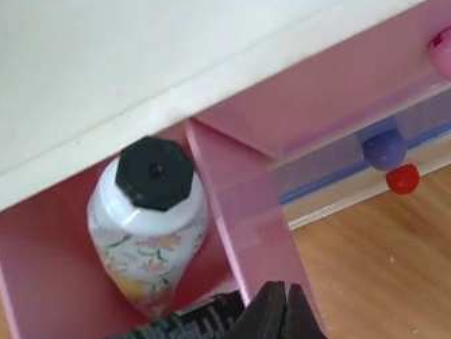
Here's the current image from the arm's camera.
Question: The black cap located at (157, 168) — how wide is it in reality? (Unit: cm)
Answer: roughly 1.7 cm

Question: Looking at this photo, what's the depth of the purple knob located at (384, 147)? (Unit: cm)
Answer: That's 25.5 cm.

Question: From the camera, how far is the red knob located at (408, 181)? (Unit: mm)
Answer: About 332 mm from the camera.

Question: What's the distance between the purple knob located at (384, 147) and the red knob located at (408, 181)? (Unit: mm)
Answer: My estimate is 81 mm.

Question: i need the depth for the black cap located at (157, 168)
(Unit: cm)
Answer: Roughly 13.8 cm from the viewpoint.

